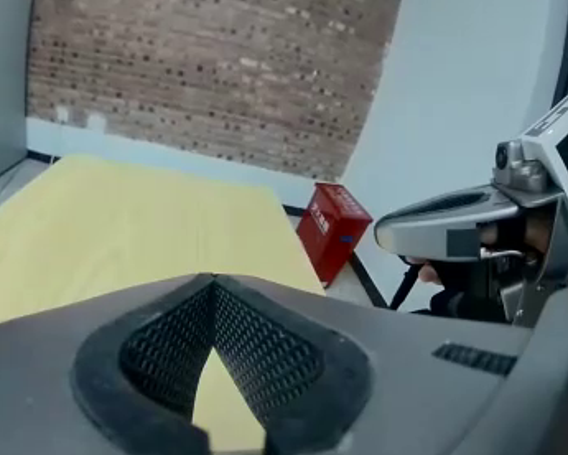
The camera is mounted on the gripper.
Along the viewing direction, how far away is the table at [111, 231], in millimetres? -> 355 mm or so.
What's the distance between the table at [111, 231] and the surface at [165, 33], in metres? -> My estimate is 1.457 m.
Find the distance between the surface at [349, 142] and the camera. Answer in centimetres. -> It's about 191.7 cm away.
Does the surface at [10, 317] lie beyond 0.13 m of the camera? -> Yes.
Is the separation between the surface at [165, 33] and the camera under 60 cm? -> No.
